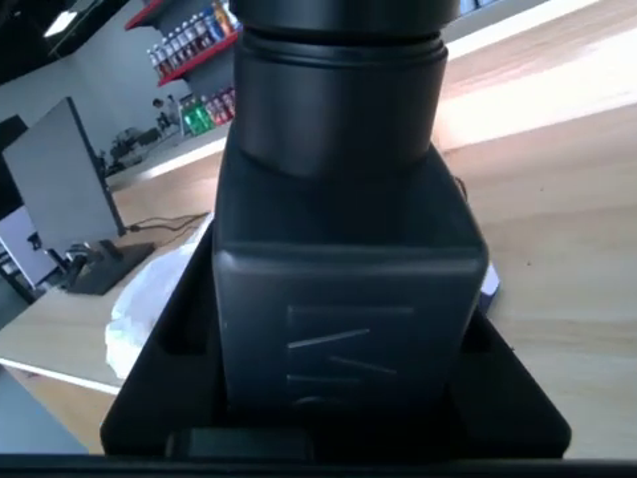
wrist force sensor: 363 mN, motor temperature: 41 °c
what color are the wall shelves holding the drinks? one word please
red
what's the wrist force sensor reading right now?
the wrist force sensor reads 363 mN.
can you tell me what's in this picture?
a big black boxy object with a round neck fills the middle of the view, over a light wooden surface, with a monitor and shelves of drinks in the background.
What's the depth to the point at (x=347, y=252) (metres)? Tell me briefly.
Looks like 0.058m.
